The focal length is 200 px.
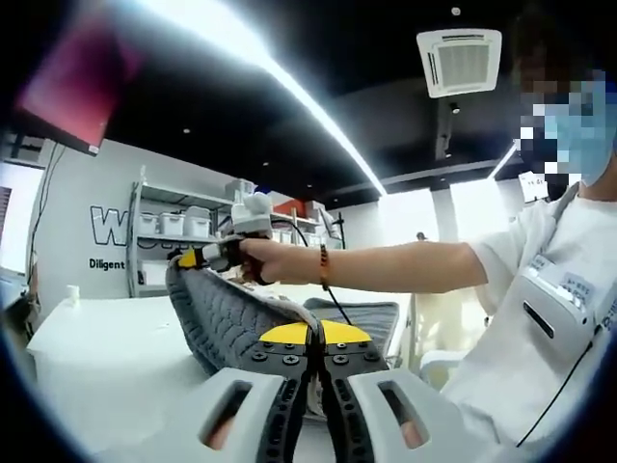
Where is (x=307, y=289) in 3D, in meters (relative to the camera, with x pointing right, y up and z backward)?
(-0.027, -0.353, -1.194)

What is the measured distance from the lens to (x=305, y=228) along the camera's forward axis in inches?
186.18

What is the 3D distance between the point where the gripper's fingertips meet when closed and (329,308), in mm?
596

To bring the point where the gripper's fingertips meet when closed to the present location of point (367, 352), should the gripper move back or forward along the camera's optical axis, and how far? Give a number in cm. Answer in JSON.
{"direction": "back", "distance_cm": 5.2}

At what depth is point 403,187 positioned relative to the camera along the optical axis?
5.163 m

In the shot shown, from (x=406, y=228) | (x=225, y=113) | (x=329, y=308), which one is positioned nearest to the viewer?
(x=329, y=308)

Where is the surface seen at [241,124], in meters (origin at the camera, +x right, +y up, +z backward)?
(-0.972, 1.475, -2.442)

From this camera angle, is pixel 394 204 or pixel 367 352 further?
pixel 394 204

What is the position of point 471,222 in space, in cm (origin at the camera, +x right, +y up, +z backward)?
(433.0, 23.8, -424.8)

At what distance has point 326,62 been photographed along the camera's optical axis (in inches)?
62.99

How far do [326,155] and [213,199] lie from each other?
215.6cm

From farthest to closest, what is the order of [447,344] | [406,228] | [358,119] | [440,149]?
1. [406,228]
2. [440,149]
3. [358,119]
4. [447,344]

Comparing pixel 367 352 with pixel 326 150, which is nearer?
pixel 367 352

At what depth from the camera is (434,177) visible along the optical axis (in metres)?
4.697

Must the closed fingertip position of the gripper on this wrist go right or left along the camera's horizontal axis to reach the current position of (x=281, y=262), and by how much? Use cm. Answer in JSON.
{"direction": "left", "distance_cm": 4.3}

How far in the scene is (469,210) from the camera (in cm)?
431.5

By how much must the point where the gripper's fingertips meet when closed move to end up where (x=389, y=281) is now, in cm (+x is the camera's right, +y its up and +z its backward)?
(11.4, -2.0, -14.3)

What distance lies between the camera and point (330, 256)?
11.37 inches

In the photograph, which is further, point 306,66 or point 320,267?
point 306,66

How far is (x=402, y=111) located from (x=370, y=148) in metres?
1.127

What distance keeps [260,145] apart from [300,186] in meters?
1.826

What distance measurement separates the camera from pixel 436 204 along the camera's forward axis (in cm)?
482.4

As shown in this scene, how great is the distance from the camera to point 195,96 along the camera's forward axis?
1695 millimetres

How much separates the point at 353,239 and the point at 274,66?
5.047 metres

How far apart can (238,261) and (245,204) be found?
0.098 m

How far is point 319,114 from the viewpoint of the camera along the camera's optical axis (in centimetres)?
210.7

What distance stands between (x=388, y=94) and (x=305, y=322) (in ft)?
9.447
